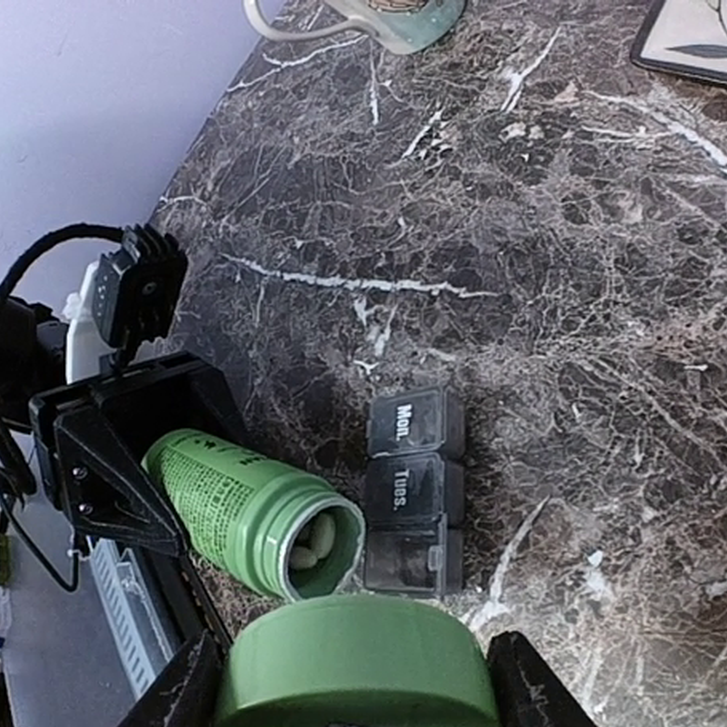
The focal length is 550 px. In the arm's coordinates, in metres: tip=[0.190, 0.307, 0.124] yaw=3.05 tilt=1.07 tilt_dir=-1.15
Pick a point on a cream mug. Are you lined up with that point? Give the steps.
Cream mug: at (406, 24)
Going straight down, the gripper lands at: (355, 662)
Error right in the image ≈ -0.029 m (measured in the arm's xy plane; from this camera angle, the point appears right of the landing spot)
Error up in the image ≈ 0.371 m
Image right, in the arm's axes = (cos(yaw), sin(yaw)) = (cos(3.05), sin(3.05)) = (-0.996, 0.091)
Image up, in the arm's axes = (-sin(yaw), cos(yaw)) = (-0.091, -0.996)
Move = error right × image right + error up × image up = -0.029 × (-0.996, 0.091) + 0.371 × (-0.091, -0.996) = (-0.005, -0.372) m
Target = tip + move = (0.190, 0.307) + (-0.005, -0.372) = (0.185, -0.065) m
Distance to move = √((-0.005)² + (-0.372)²) = 0.372 m
Lined up (within 0.02 m)? 0.372 ≥ 0.02, so no
